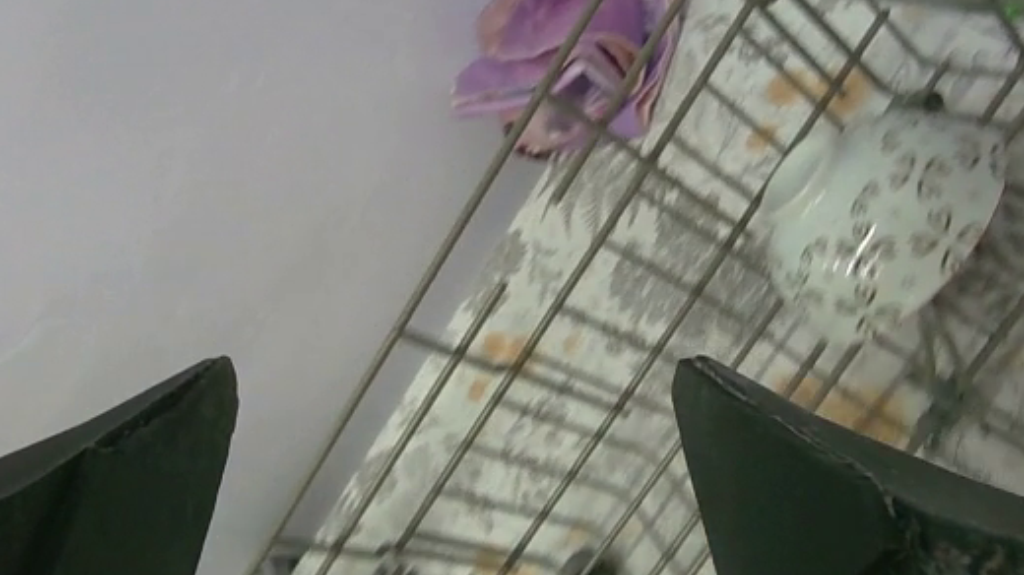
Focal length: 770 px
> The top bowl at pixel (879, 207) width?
10.5 cm.
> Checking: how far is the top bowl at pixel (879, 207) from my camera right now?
31.4 cm.
